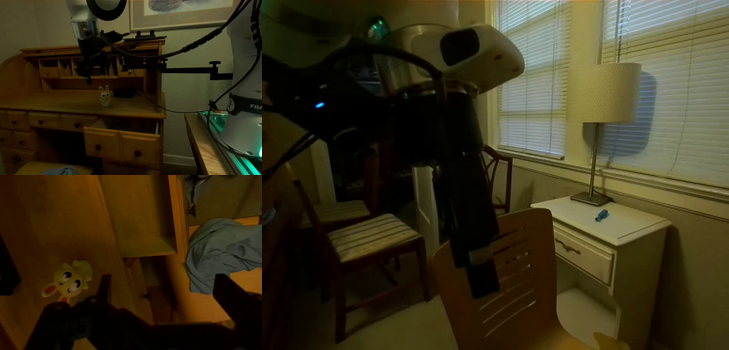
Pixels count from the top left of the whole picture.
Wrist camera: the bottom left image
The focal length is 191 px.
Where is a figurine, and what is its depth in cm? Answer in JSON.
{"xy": [71, 280], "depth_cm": 35.0}
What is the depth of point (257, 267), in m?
0.67
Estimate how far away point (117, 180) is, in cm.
48.9
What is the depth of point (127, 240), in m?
0.54
